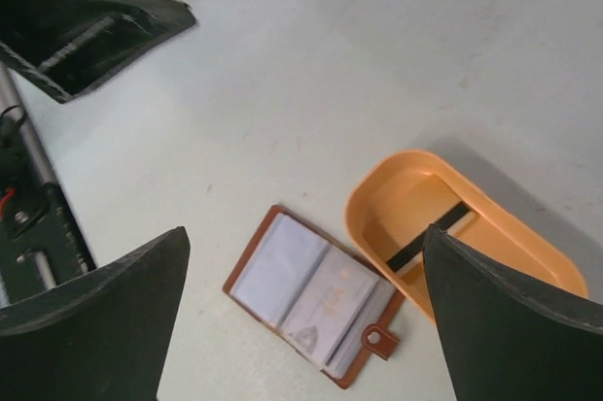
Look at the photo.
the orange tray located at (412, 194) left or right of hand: right
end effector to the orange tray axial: 159 mm
